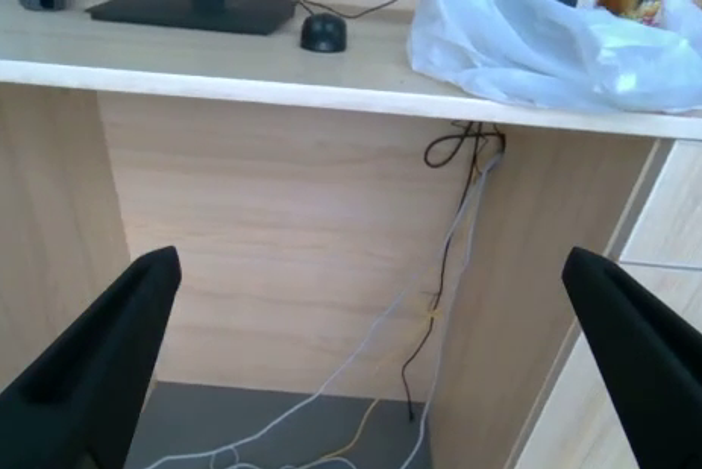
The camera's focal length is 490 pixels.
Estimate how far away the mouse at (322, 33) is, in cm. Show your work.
Physical size ≈ 4.8 cm
Opposite edges: (302, 33), (346, 33)
Size in pixels = 346 - 302 = 44 px
Depth = focal length · physical size / size in pixels = 490 · 4.8 / 44 = 53.5 cm
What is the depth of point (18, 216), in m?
0.756
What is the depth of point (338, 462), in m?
1.188
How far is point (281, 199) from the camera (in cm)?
99.8
